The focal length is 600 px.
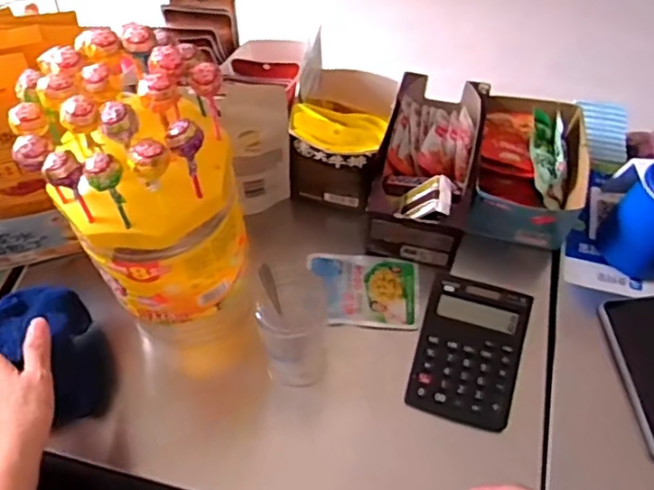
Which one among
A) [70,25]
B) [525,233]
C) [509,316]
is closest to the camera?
[70,25]

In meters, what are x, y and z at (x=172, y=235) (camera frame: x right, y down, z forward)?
(-0.118, -0.007, 0.446)

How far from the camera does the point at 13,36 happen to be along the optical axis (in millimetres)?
534

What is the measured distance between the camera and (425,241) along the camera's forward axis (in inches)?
25.59

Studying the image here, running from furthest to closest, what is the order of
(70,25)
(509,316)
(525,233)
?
(525,233) > (509,316) > (70,25)

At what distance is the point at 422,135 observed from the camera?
73.1cm

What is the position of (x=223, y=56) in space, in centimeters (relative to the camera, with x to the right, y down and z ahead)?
(-12.2, -22.0, 69.1)

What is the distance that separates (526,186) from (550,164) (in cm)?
4.1

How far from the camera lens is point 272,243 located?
0.758 m

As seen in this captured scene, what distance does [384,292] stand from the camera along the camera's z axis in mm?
664

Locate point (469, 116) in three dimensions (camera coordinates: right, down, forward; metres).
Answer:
(0.166, -0.151, 0.713)

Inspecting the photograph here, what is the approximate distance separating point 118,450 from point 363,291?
346 millimetres

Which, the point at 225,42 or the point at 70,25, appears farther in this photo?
the point at 225,42

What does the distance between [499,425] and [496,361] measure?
0.201 feet

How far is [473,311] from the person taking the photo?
62.6cm

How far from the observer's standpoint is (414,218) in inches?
24.28

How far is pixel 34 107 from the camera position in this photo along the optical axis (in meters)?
0.399

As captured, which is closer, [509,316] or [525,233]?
[509,316]

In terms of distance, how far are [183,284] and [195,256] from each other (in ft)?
0.114

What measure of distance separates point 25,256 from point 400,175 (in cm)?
43.3

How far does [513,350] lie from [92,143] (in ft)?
1.444

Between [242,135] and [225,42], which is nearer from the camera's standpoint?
[242,135]

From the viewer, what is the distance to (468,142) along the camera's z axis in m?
0.704
